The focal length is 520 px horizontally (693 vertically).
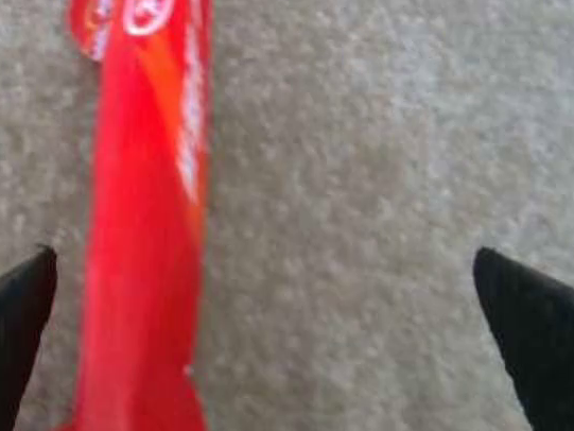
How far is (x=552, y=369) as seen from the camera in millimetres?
102

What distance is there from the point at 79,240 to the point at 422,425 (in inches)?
4.05

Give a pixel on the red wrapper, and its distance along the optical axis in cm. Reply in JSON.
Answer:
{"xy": [145, 239], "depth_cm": 10.9}

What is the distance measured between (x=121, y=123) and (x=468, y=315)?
116 mm

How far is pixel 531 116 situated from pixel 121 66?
0.583ft

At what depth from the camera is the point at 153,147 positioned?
0.118 meters

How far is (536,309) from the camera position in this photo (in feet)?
0.351

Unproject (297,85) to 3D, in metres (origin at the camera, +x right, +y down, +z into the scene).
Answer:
(0.003, -0.035, 0.189)

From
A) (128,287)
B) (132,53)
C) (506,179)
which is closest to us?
(128,287)

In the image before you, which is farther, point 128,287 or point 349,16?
point 349,16

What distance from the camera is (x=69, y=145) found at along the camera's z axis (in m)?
0.145

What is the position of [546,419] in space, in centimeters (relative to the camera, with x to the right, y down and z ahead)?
(5.1, 3.0, 10.3)

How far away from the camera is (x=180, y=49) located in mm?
134

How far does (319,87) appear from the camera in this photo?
0.193 m

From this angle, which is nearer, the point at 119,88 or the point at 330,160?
the point at 119,88

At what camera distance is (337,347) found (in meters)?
0.145

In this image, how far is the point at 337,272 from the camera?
0.518 ft

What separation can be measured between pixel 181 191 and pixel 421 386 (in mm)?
82
